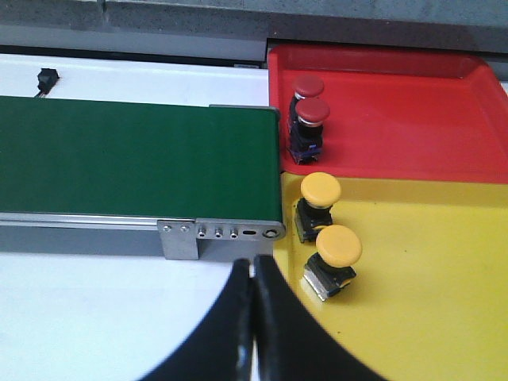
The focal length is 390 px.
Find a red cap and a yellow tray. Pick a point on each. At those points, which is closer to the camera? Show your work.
Red cap: pixel (307, 85), depth ≈ 44.8 cm
Yellow tray: pixel (422, 313), depth ≈ 36.4 cm
Depths: 36.4 < 44.8
Answer: yellow tray
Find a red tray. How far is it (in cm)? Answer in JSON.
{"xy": [422, 115], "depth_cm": 53.8}
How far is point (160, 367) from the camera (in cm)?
6.4
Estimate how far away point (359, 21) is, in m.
0.524
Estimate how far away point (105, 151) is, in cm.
38.4
